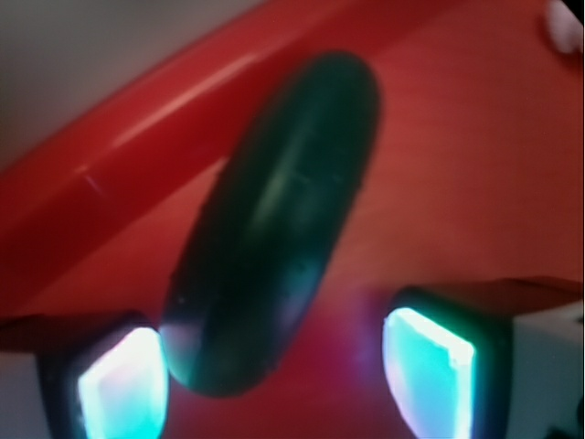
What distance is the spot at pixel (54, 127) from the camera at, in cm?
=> about 7 centimeters
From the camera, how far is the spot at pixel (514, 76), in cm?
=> about 10 centimeters
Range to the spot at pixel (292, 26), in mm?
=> about 80 millimeters
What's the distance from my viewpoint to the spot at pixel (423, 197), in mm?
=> about 93 millimeters
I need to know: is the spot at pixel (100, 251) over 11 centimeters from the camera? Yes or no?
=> no
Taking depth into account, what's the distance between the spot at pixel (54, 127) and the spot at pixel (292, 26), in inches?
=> about 3 inches
